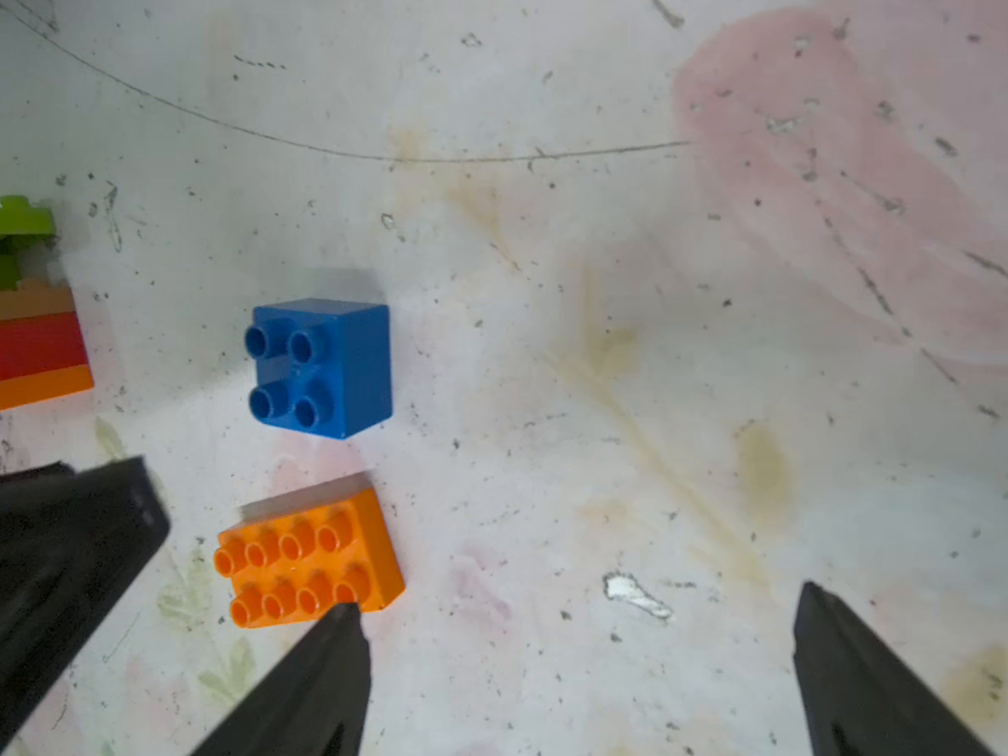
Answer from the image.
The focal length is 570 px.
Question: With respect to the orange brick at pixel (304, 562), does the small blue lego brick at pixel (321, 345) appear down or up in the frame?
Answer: Up.

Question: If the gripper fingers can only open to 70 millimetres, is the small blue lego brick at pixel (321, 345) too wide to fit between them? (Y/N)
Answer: N.

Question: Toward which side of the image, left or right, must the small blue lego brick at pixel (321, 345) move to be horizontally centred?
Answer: Right.

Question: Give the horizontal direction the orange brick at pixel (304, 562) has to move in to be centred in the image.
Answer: Right.

